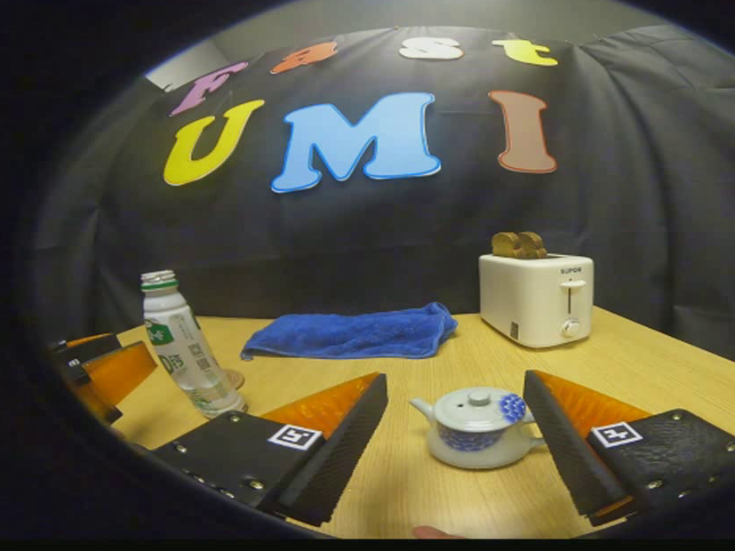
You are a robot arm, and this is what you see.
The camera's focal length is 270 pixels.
Prompt: Does the camera see the lidded teapot at <477, 427> from a shorter distance than the spot at pixel <381, 329>? Yes or no?
Response: yes

Prompt: Please determine whether the spot at pixel <635, 292> is closer to the camera than the spot at pixel <424, 418>. Yes or no?
Response: no

Prompt: For this image, determine the depth of the spot at pixel <419, 155>. [centimetres]
Response: about 51.7 cm

